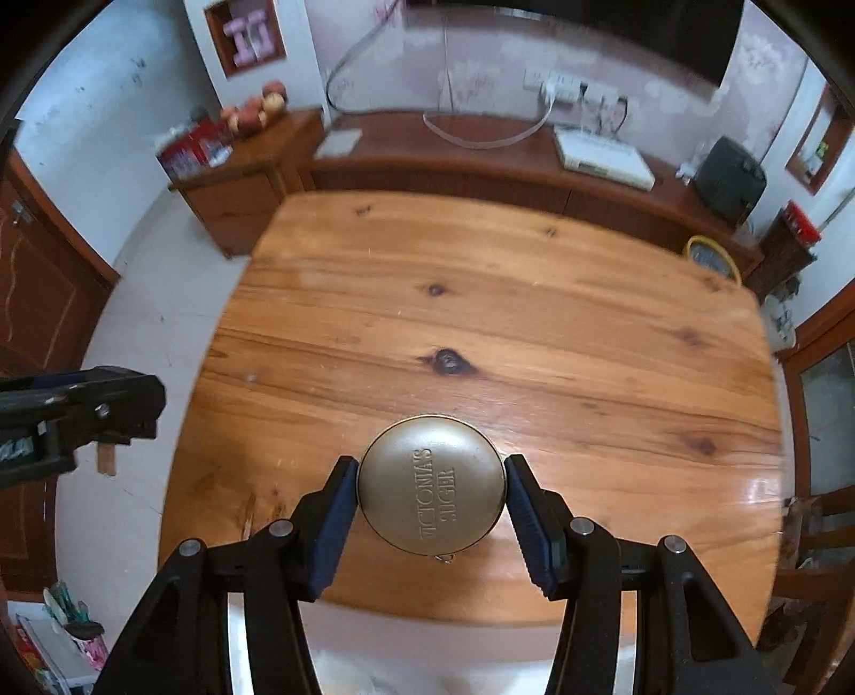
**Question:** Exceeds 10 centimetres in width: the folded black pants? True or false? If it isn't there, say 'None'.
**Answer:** None

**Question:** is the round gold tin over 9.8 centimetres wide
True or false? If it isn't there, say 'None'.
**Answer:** False.

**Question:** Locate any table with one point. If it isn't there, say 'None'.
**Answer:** <481, 321>

